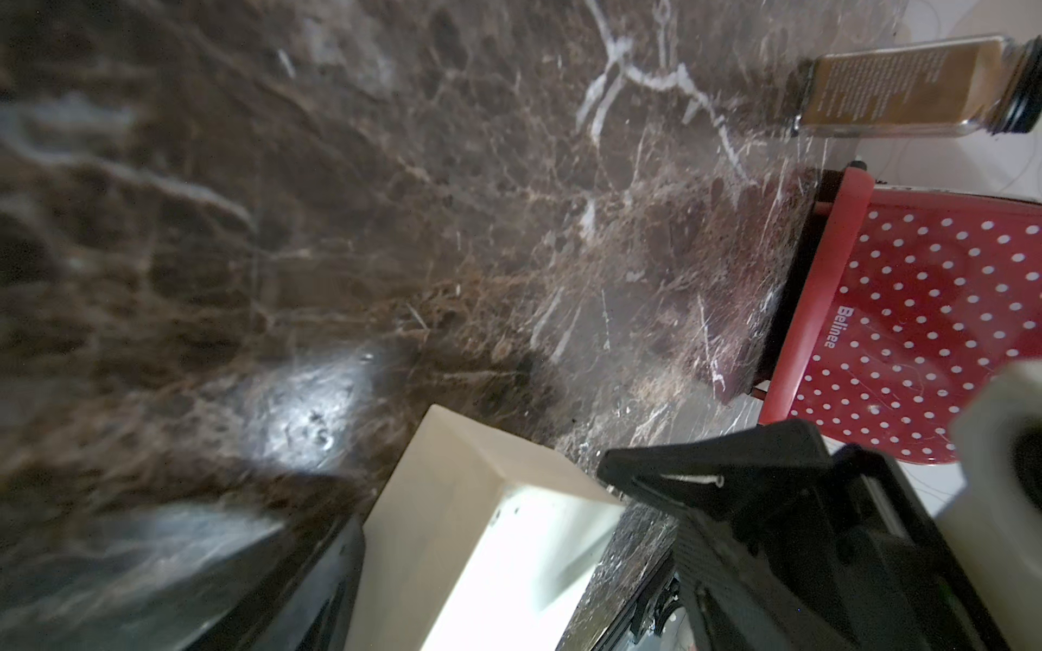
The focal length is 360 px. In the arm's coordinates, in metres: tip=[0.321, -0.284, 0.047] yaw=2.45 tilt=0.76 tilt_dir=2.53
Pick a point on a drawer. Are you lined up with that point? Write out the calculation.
Drawer: at (451, 485)
Where the gripper would land if lowered straight down: (516, 531)
Gap right in the picture: about -0.010 m
Gap up in the picture: about 0.014 m
Picture right, in the arm's axes = (cos(yaw), sin(yaw)) = (cos(2.45), sin(2.45)) = (-0.770, 0.638)
Picture up, in the arm's axes = (-sin(yaw), cos(yaw)) = (-0.638, -0.770)
Move = gap right * picture right + gap up * picture up = -0.010 * (-0.770, 0.638) + 0.014 * (-0.638, -0.770) = (-0.001, -0.017) m
Goal = tip + move = (0.321, -0.284) + (-0.001, -0.017) = (0.320, -0.301) m
Length of the move = sqrt((-0.001)^2 + (-0.017)^2) = 0.017 m
Lined up (within 0.02 m)? 0.017 < 0.02, so yes
